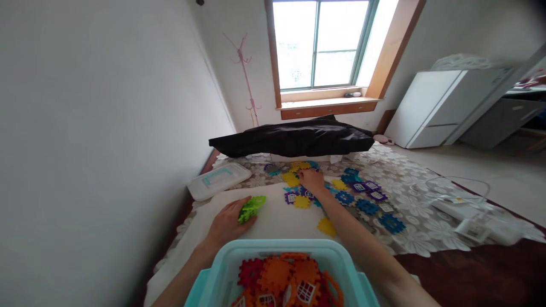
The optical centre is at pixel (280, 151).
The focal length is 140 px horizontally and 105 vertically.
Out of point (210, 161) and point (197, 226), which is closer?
point (197, 226)

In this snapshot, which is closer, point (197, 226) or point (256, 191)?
point (197, 226)

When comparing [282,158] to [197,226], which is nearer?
[197,226]

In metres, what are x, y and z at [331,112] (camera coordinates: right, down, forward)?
(0.761, -0.766, 2.010)

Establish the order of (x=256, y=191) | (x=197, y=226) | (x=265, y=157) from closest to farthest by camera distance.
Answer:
(x=197, y=226), (x=256, y=191), (x=265, y=157)

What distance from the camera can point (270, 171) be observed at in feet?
2.085

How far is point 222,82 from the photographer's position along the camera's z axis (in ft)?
4.543

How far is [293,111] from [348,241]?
1.973 m

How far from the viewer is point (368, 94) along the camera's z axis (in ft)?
7.276

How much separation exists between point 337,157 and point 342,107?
5.803 feet

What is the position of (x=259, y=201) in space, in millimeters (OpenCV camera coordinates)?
(-70, 228, 463)

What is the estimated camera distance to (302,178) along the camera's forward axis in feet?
1.660

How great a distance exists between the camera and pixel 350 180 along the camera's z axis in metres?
0.542

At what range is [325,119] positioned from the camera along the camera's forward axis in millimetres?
684

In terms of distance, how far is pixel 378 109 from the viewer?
2.293m

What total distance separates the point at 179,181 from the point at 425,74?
2.719 meters

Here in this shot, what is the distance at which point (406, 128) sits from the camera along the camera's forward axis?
6.653ft

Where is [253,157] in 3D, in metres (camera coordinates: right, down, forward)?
(-0.147, 0.047, 0.766)

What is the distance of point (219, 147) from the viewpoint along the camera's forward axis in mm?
620

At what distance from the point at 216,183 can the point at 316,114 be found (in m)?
1.922

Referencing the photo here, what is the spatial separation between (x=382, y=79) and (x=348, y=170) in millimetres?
2239

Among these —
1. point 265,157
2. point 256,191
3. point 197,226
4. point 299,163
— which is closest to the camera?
point 197,226

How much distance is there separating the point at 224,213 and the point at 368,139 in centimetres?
61.8
